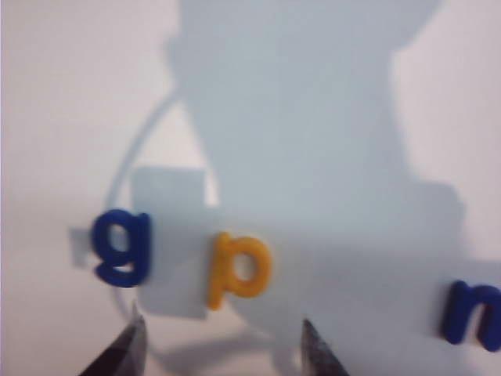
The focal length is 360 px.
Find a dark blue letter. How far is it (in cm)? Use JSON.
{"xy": [136, 226], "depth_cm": 13.9}
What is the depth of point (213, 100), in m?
0.127
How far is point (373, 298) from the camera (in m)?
0.137
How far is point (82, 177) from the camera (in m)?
0.142
